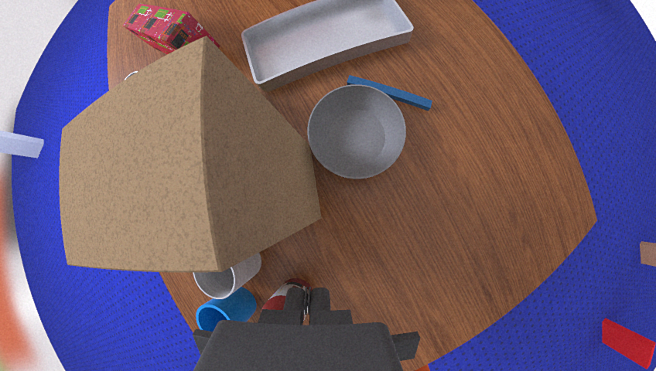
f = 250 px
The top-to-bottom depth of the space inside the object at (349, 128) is 3.2 cm.
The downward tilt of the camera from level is 83°.
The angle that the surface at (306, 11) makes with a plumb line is 0°.
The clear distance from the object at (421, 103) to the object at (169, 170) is 9.0 cm.
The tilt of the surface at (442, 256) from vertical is 90°.
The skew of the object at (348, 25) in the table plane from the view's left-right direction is 20°.
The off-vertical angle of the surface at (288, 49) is 90°.
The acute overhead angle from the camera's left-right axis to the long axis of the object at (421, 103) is 19°.
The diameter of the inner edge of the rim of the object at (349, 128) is 10.2 cm.
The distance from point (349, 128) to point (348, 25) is 15.6 cm.
